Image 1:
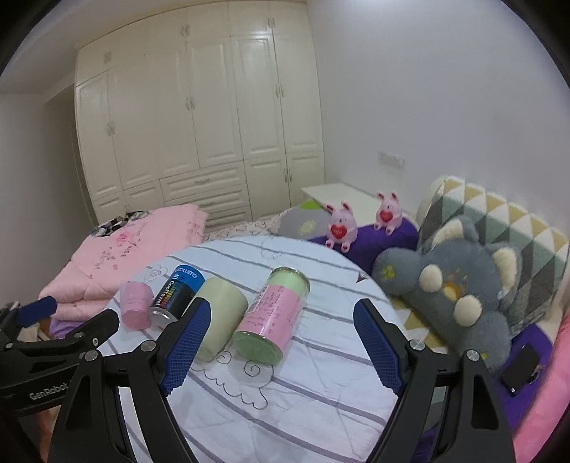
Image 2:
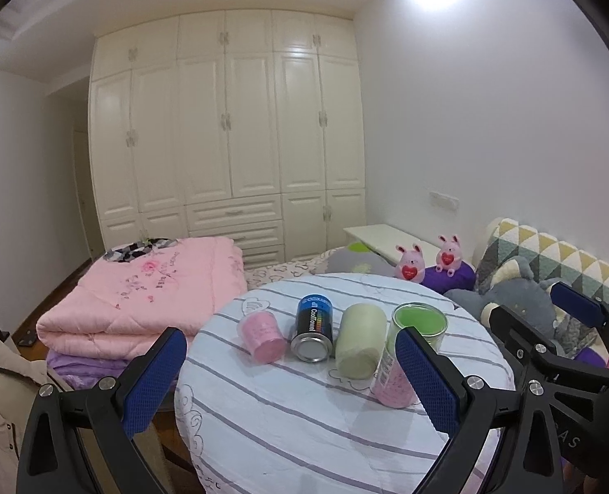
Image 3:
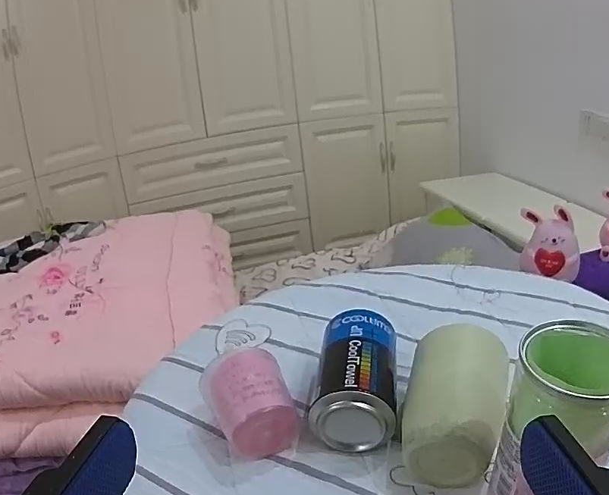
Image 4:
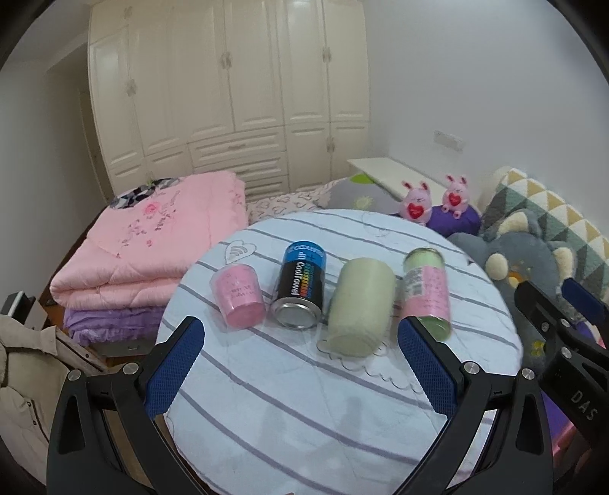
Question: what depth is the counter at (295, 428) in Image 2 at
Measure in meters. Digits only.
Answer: 0.248

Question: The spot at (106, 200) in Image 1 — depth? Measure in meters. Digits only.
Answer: 1.572

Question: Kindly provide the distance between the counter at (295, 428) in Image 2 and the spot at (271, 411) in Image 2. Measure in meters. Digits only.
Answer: 0.042

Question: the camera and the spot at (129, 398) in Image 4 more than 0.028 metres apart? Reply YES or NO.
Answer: YES.

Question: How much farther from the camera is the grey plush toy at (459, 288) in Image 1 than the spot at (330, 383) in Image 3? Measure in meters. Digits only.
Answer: 0.169

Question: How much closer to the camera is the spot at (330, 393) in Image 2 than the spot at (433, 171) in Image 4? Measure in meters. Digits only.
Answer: 0.985

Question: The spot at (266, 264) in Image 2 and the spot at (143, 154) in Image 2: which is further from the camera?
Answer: spot at (266, 264) in Image 2

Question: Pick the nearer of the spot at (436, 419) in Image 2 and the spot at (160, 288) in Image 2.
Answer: spot at (436, 419) in Image 2

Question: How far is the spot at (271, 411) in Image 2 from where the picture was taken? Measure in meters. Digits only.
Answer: 0.275

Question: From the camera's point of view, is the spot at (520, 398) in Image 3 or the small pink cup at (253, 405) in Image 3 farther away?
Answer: small pink cup at (253, 405) in Image 3

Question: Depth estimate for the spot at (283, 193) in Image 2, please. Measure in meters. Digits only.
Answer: 2.043

